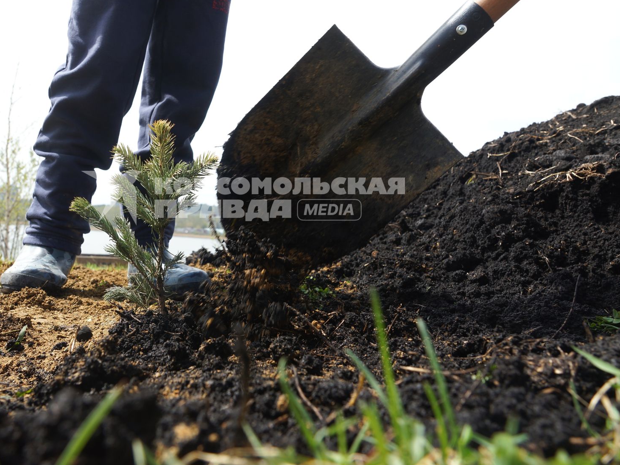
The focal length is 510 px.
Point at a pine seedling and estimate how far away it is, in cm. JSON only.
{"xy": [149, 209], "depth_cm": 70.5}
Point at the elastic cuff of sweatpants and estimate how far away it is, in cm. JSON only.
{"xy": [52, 243], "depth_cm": 94.5}
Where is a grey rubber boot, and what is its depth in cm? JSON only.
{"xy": [176, 278], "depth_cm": 88.6}
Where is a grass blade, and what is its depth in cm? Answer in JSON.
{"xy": [387, 366], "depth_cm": 36.0}
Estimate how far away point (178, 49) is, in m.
1.03
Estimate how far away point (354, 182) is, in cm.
90.1
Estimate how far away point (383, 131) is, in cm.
93.1
